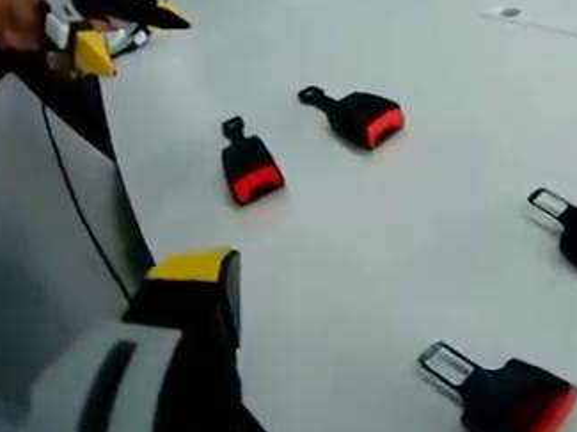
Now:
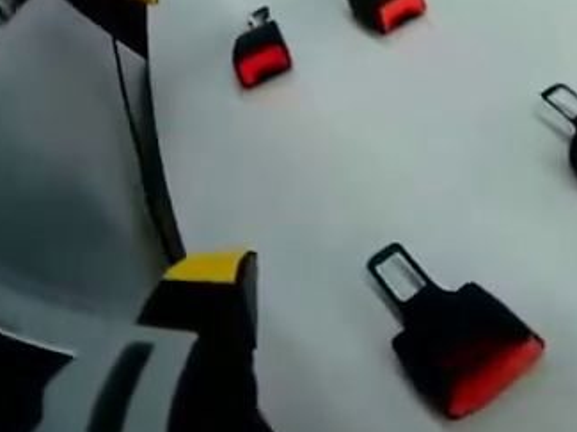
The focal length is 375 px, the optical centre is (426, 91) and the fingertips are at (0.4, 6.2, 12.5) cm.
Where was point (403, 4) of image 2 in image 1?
[386, 121]
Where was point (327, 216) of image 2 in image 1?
[362, 326]
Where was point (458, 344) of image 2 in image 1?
[519, 404]
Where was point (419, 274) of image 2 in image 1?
[466, 362]
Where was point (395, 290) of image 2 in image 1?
[448, 378]
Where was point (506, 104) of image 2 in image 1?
[494, 208]
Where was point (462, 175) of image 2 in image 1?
[474, 275]
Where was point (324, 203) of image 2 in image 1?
[355, 316]
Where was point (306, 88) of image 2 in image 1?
[301, 205]
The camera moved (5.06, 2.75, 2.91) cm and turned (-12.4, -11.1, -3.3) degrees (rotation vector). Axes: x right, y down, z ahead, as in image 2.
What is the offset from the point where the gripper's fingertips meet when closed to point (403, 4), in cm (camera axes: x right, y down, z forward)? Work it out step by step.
Match in image 1: (386, 121)
Lens distortion: small
With the camera's turn undone = (386, 121) rotated by (12.4, 11.1, 3.3) degrees = (460, 39)
Shift in x = 460 - 403 = 57 px
Pixels from centre = 460 - 426 = 34 px
Depth = (focal length * move right - pixels from centre * move ahead) / shift = (375 * 5.06 - 34 * 2.91) / 57 = (1897.5 - 98.94) / 57 = 1798.56 / 57 = 31.6 cm
Right of the camera: about -2.0 cm
Down from the camera: about -7.5 cm
From the fingertips = (right, down, depth) - fingertips = (-2.0, -7.5, 31.6) - (0.4, 6.2, 12.5) = (-2.4, -13.7, 19.1) cm
Between the fingers? no
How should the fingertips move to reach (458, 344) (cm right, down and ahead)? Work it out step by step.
Match in image 1: (519, 404)
Lens distortion: too large to triangulate
Estimated depth: about 11.8 cm
Right of the camera: about 1.2 cm
Down from the camera: about 9.6 cm
From the fingertips = (right, down, depth) - fingertips = (1.2, 9.6, 11.8) - (0.4, 6.2, 12.5) = (0.8, 3.4, -0.7) cm
Between the fingers? no
